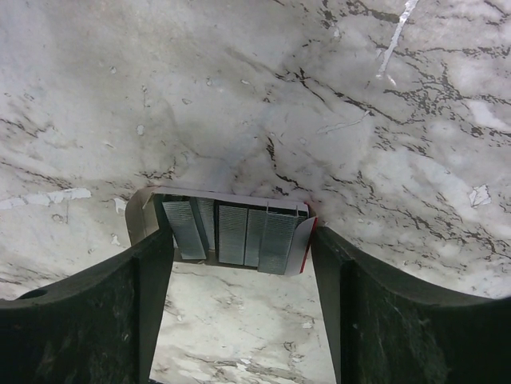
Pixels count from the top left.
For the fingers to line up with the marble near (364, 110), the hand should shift 5 centimeters to the right.
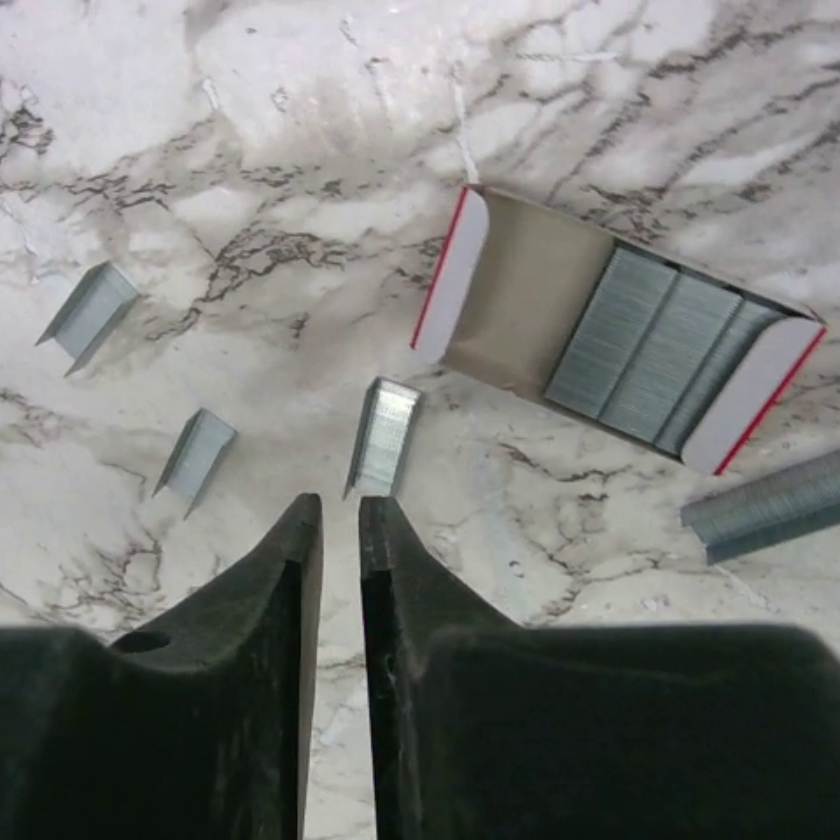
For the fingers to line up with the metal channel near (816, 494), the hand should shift 10 centimeters to the right.
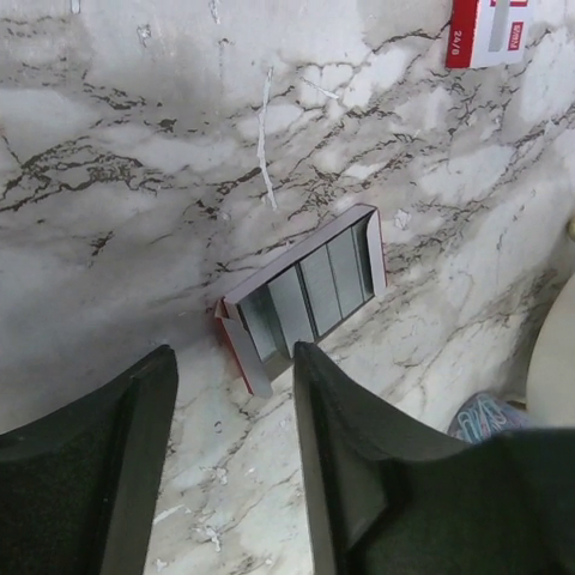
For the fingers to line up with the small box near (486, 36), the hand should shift 9 centimeters to the right.
